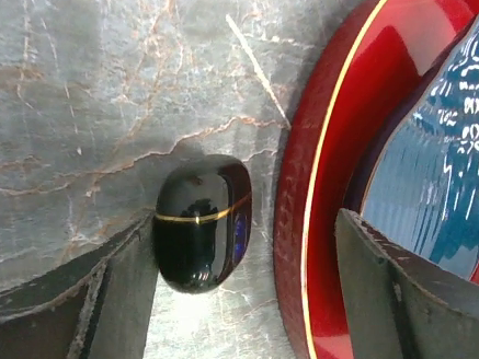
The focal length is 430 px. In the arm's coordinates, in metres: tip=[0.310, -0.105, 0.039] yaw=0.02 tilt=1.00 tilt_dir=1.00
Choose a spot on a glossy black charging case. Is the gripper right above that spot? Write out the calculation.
Glossy black charging case: pixel (202, 222)
Going straight down, the gripper lands at: (247, 222)
Offset right in the image ≈ -0.022 m
Offset up in the image ≈ 0.003 m
Image right, in the arm's axes = (cos(yaw), sin(yaw)) = (cos(0.02), sin(0.02)) = (1.000, 0.020)
Image up, in the arm's axes = (-sin(yaw), cos(yaw)) = (-0.020, 1.000)
Move = offset right × image right + offset up × image up = -0.022 × (1.000, 0.020) + 0.003 × (-0.020, 1.000) = (-0.022, 0.003) m
New position = tip + move = (0.310, -0.105) + (-0.022, 0.003) = (0.288, -0.102) m
Distance to move = √((-0.022)² + 0.003²) = 0.022 m
Lined up (within 0.02 m)? 0.022 ≥ 0.02, so no
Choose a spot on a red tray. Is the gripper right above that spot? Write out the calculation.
Red tray: pixel (305, 233)
Going straight down, the gripper lands at: (247, 222)
Offset right in the image ≈ 0.036 m
Offset up in the image ≈ -0.012 m
Image right, in the arm's axes = (cos(yaw), sin(yaw)) = (cos(0.02), sin(0.02)) = (1.000, 0.020)
Image up, in the arm's axes = (-sin(yaw), cos(yaw)) = (-0.020, 1.000)
Move = offset right × image right + offset up × image up = 0.036 × (1.000, 0.020) + (-0.012) × (-0.020, 1.000) = (0.036, -0.011) m
New position = tip + move = (0.310, -0.105) + (0.036, -0.011) = (0.346, -0.116) m
Distance to move = √(0.036² + (-0.011)²) = 0.038 m
Lined up (within 0.02 m)? 0.038 ≥ 0.02, so no
